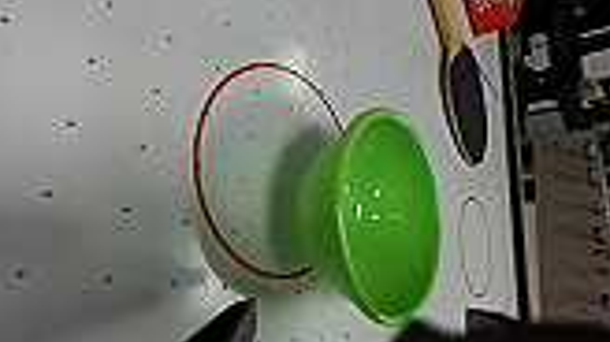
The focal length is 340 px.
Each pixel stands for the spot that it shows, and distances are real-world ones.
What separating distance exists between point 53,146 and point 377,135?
152 millimetres

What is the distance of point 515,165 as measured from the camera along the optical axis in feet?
1.943

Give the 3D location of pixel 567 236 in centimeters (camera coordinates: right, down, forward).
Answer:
(120.6, 30.0, 155.4)

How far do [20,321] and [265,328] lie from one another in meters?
0.101

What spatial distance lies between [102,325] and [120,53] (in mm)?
102

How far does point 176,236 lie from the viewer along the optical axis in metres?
0.142

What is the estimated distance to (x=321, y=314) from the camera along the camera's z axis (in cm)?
20.2

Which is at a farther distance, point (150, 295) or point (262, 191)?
point (262, 191)

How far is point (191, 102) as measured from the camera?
154mm

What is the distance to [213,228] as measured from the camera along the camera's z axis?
154 millimetres

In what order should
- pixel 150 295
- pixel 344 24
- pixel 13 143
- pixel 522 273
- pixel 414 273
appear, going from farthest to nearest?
1. pixel 522 273
2. pixel 344 24
3. pixel 414 273
4. pixel 150 295
5. pixel 13 143

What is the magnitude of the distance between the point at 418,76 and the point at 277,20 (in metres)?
0.198

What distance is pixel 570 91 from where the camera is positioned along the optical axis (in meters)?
1.463

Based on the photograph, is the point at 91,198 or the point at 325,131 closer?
the point at 91,198

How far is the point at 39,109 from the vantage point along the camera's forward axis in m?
0.112

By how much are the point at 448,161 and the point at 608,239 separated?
1.593 meters

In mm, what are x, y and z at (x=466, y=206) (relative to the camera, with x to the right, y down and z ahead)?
(197, 43, 412)

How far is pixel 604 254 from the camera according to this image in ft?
4.735

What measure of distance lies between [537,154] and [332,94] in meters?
1.924

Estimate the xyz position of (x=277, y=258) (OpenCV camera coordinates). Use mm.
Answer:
(-15, 47, 181)

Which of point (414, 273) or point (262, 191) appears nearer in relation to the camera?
point (262, 191)

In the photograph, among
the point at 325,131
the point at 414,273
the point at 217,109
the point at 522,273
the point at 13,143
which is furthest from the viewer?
the point at 522,273

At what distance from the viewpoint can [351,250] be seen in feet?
0.684
